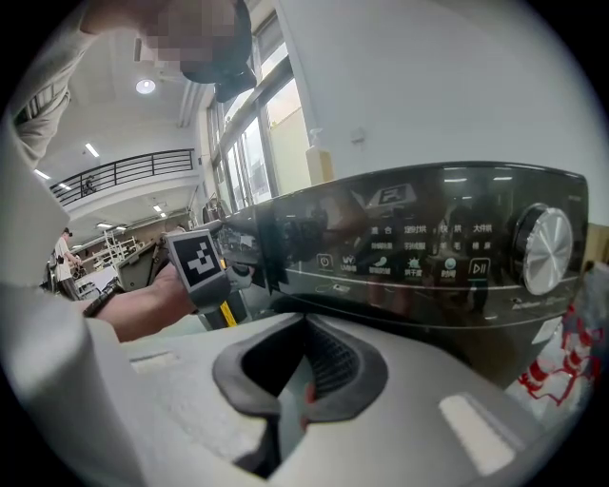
- Looking at this photo, what's the depth of the surface at 409,277?
A. 0.160 m B. 0.099 m C. 0.038 m D. 0.061 m
- B
- Looking at this photo, what's the depth of the control panel at pixel 420,257?
A. 0.156 m B. 0.092 m C. 0.054 m
- B
- Looking at this photo, what's the depth of the surface at 355,185?
A. 0.110 m B. 0.211 m C. 0.773 m D. 0.404 m
- A
- Looking at this photo, what's the depth of the surface at 195,264?
A. 0.117 m B. 0.082 m
- A
- Looking at this photo, what's the depth of the surface at 265,185?
A. 0.762 m B. 1.238 m C. 2.011 m D. 0.469 m
- C
- Looking at this photo, what's the depth of the surface at 174,191?
A. 5.483 m B. 3.850 m
- B
- From the camera, how far is the surface at 256,228?
A. 0.283 m B. 0.193 m C. 0.132 m
- B
- The surface at 279,259 — depth?
A. 0.095 m B. 0.186 m
- B
